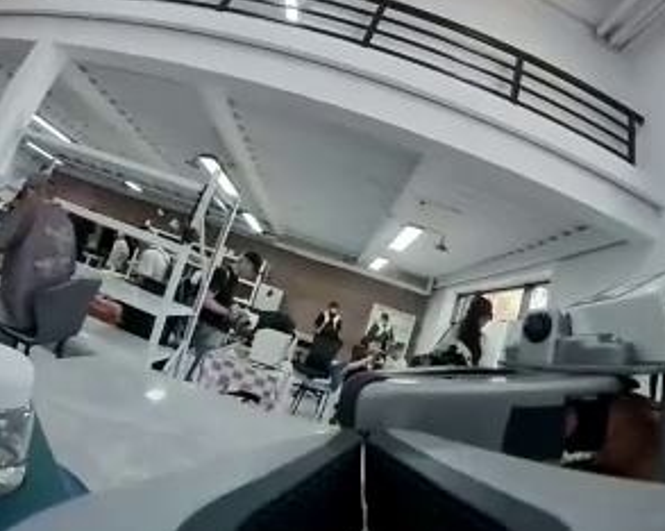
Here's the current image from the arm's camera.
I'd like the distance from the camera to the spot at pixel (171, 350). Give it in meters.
The estimated depth of the spot at pixel (171, 350) from the camera is 2.536 meters.
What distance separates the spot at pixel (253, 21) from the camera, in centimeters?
Relative to the camera, the spot at pixel (253, 21) sits at a depth of 221.1 centimeters.
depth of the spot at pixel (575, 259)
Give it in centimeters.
In this image, the depth of the spot at pixel (575, 259) is roughly 320.4 centimeters.
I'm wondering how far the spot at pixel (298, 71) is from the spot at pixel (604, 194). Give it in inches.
Between the spot at pixel (604, 194) and the spot at pixel (298, 71), the distance is 99.8 inches.
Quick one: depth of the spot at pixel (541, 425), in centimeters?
The spot at pixel (541, 425) appears at a camera distance of 9.8 centimeters.
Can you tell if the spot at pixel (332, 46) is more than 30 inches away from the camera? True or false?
True.
